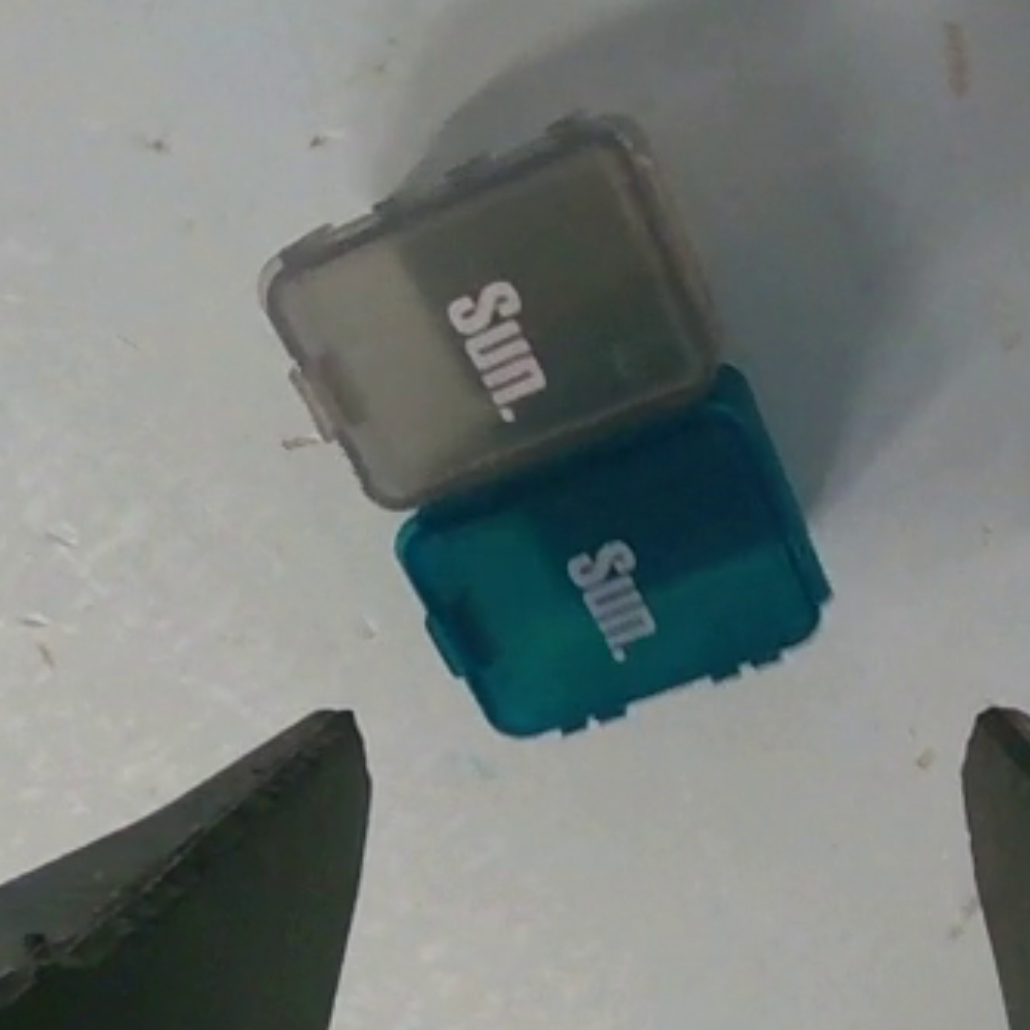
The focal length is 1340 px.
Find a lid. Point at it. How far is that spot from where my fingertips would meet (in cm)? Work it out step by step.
Where the fingertips would meet: at (664, 730), depth: about 14.9 cm
Lid: at (488, 314), depth: about 12.7 cm
Ahead = object depth - fingertip depth = 12.7 - 14.9 = -2.2 cm
Right of the fingertips: about -1.7 cm
Down from the fingertips: about -4.2 cm
Distance = sqrt(ahead^2 + right^2 + down^2) = sqrt((-2.2)^2 + (-1.7)^2 + (-4.2)^2) = 5.0 cm
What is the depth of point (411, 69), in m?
0.138
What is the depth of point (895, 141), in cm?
14.0
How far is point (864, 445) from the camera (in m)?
0.154
